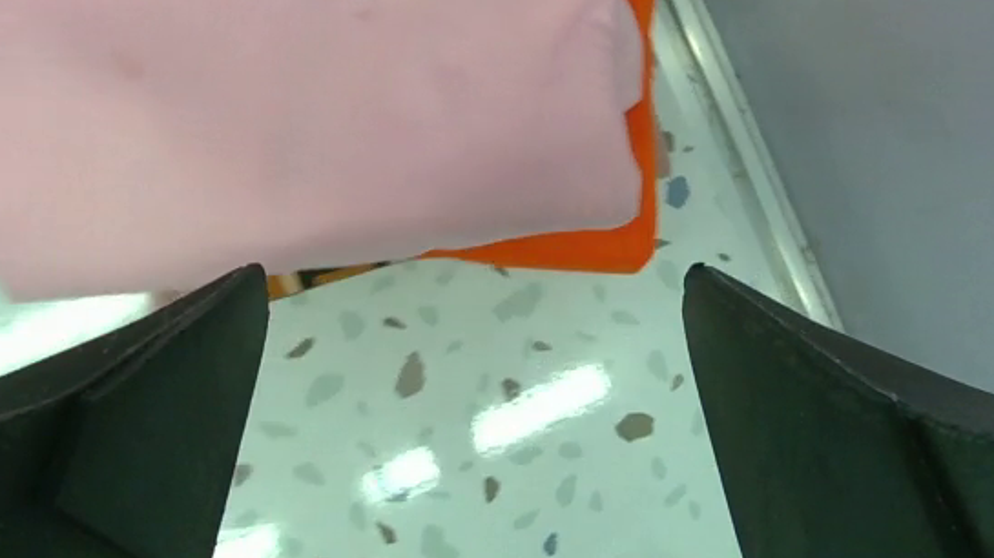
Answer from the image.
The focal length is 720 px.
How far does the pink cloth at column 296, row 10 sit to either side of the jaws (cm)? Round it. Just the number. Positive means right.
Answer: -6
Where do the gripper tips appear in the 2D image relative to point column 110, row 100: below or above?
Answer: below
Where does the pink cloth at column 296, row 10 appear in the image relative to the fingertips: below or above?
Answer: above
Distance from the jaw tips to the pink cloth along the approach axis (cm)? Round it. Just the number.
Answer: 12
